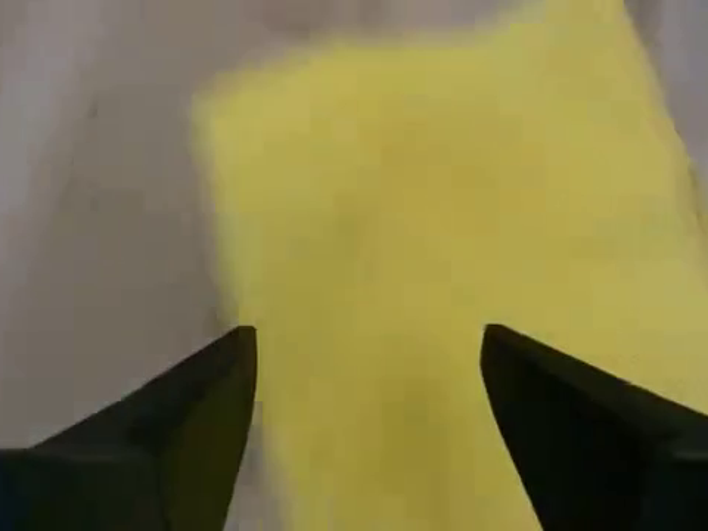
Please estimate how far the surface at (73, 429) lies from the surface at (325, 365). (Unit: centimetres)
9.1 centimetres

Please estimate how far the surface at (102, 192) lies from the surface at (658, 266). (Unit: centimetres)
18.2 centimetres

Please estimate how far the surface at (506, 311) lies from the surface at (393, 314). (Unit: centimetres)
3.7 centimetres

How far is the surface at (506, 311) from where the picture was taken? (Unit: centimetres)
15.6 centimetres

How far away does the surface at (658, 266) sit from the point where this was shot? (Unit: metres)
0.167 metres

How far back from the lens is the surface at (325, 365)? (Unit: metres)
0.145 metres

